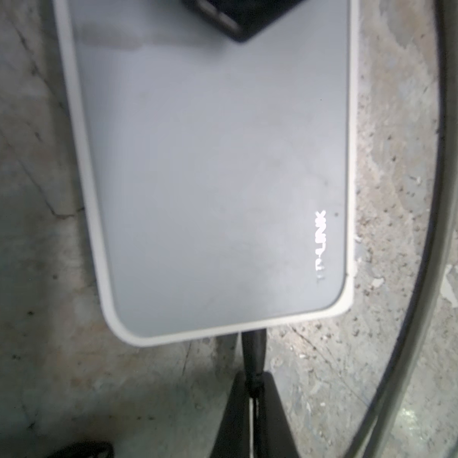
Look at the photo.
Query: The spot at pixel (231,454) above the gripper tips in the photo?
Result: No.
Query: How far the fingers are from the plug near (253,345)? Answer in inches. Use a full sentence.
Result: Measured from the fingertips, the plug near (253,345) is 0.6 inches away.
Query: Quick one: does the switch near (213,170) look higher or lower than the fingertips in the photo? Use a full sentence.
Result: The switch near (213,170) is higher in the photo.
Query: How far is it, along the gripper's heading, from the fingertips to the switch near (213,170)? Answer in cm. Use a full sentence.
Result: The gripper's remaining advance to be level with the switch near (213,170) is 1.1 centimeters.
